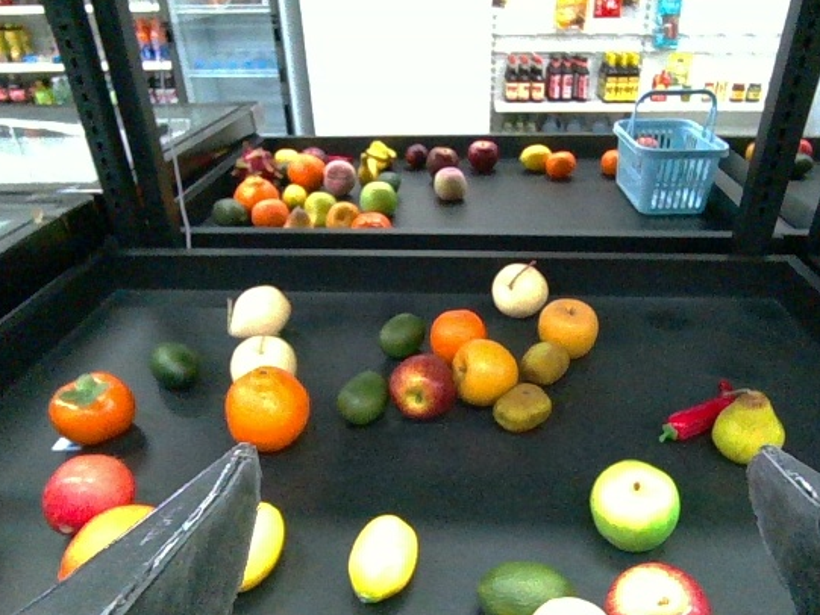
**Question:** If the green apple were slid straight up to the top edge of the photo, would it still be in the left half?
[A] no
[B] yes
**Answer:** [A]

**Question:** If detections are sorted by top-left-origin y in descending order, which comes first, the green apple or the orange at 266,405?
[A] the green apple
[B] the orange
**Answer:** [A]

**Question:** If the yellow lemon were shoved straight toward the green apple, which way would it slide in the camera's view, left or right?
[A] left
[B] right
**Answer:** [B]

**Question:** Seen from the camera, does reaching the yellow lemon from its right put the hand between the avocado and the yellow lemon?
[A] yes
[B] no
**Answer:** [A]

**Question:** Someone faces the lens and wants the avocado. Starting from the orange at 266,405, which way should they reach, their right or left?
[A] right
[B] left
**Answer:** [B]

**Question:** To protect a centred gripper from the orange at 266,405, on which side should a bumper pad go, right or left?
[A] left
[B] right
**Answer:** [A]

